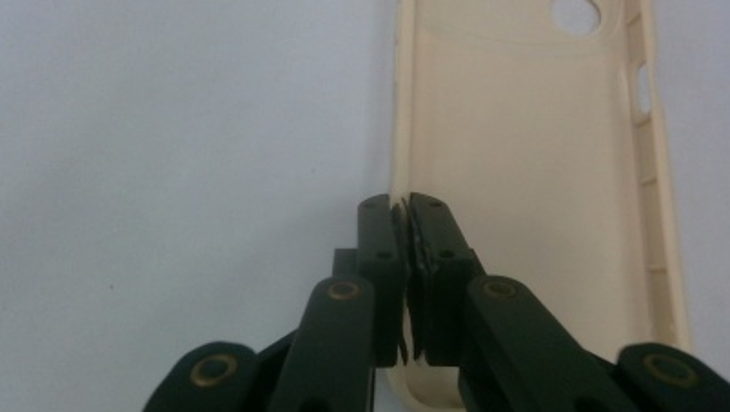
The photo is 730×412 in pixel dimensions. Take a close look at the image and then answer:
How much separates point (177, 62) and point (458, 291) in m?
0.106

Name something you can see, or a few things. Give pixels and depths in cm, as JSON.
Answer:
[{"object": "beige phone case", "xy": [529, 195], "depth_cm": 10.6}]

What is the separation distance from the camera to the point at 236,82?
11.9 cm

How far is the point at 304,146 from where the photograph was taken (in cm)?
11.8

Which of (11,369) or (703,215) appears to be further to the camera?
(703,215)

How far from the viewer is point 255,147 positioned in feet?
0.380

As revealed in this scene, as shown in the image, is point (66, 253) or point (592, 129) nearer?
point (66, 253)

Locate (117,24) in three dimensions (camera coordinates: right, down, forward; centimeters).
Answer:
(-7.6, -5.6, 11.9)

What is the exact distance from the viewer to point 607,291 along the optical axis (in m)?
0.102

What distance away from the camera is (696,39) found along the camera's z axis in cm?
13.9

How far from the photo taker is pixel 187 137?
114mm

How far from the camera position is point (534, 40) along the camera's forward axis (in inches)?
5.17

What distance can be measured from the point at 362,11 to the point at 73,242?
11.0cm

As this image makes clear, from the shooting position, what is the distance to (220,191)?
0.368 feet

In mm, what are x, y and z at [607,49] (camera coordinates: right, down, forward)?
(83, -53, 134)

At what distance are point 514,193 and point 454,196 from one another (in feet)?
0.054

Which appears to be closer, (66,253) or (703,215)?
(66,253)

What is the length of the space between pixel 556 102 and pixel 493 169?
39 mm
